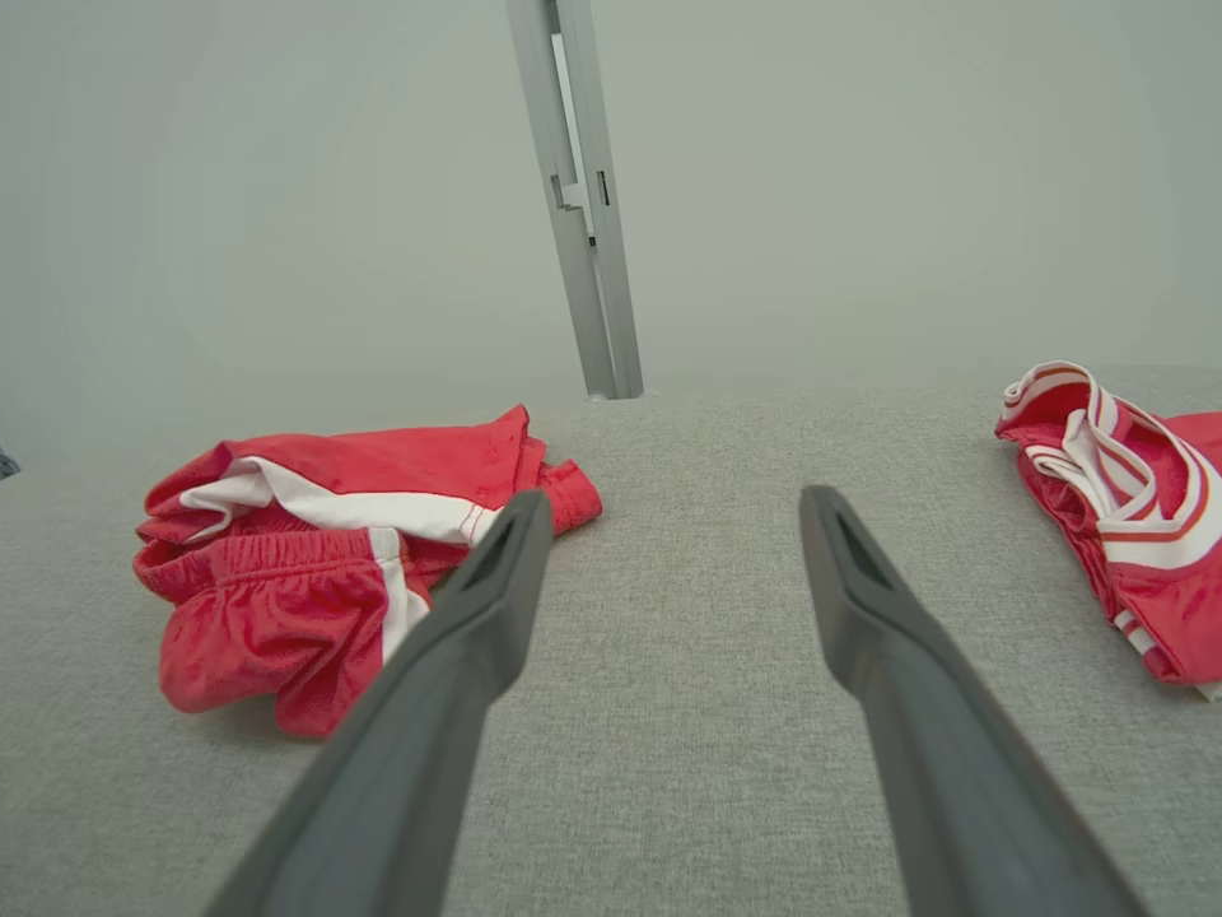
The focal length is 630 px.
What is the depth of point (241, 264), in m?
0.778
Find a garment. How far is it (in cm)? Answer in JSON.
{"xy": [298, 562], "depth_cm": 23.5}
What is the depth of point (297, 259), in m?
0.766
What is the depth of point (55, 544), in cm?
38.9
